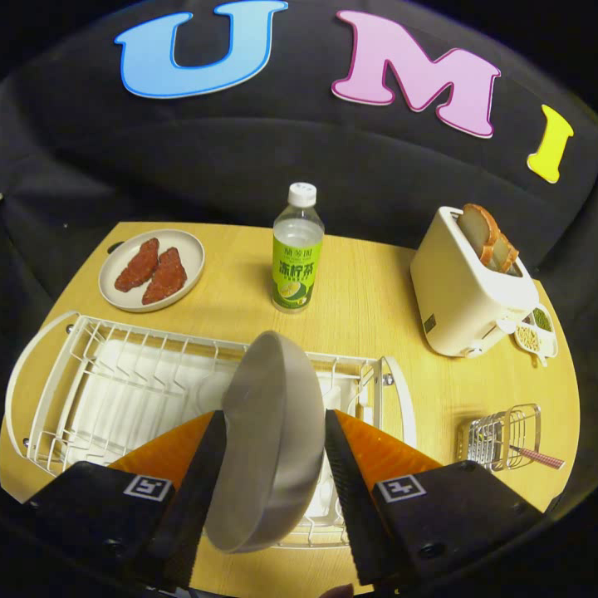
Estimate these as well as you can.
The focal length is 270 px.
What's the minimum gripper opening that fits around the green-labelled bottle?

around 5.7 cm

